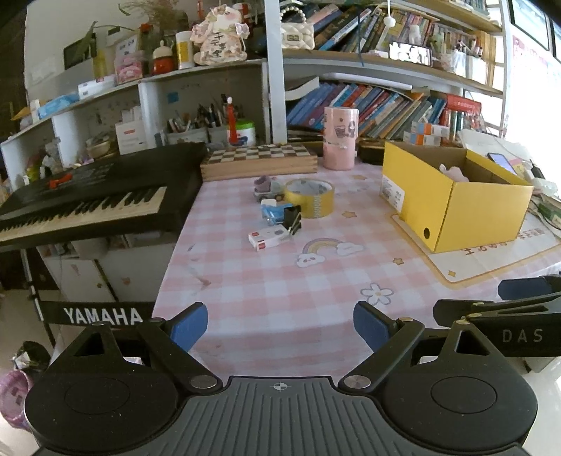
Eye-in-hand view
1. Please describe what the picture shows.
The picture shows a table with a pink checked covering that holds a roll of tape, a yellow box and other small items, with an electronic keyboard to the left, shelves of books behind, and black gripper parts in the foreground.
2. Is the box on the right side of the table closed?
No, it is open.
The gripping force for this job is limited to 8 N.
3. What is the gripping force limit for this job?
The limit is 8 N.
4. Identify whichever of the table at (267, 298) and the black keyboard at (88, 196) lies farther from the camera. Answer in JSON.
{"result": "black keyboard"}
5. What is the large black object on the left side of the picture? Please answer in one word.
Keyboard
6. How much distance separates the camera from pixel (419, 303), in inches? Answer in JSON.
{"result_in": 10.9}
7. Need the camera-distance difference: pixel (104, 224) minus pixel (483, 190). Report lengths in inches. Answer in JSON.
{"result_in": 7.1}
